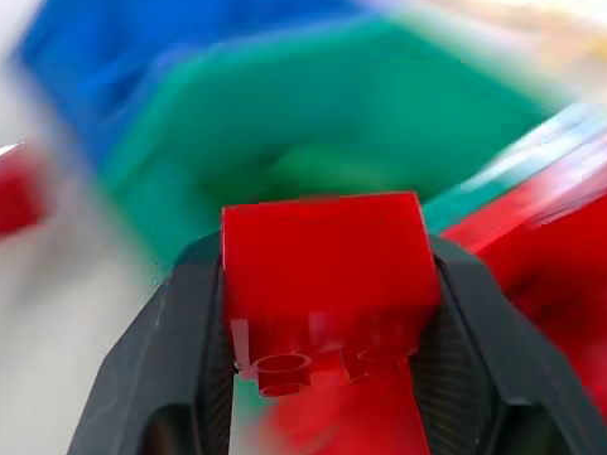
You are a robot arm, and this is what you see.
between the red block at (324, 279) and the spot at (486, 93) which is further from camera Answer: spot at (486, 93)
For the spot at (434, 51) and the spot at (497, 199), whose distance to the camera is larger? Answer: spot at (434, 51)
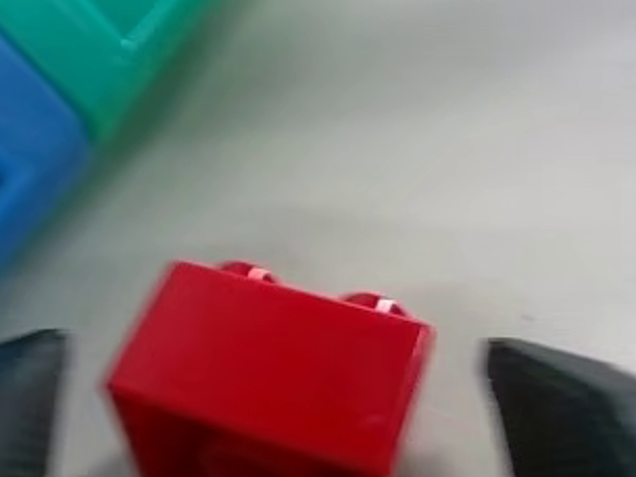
between the spot at (626, 419) and the spot at (44, 36) which is further from camera Answer: spot at (44, 36)
For the spot at (632, 421) and the spot at (86, 140), whose distance to the camera is larger? Answer: spot at (86, 140)
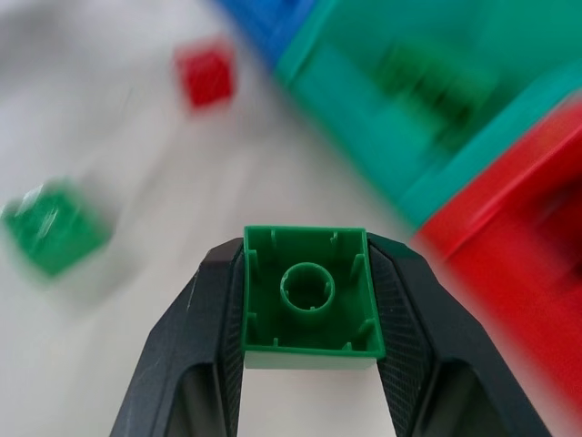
between the green block at (308, 294) and the spot at (284, 161) which is further from camera Answer: spot at (284, 161)
For the spot at (271, 328) and the spot at (407, 92), whose distance to the camera is larger? Answer: spot at (407, 92)
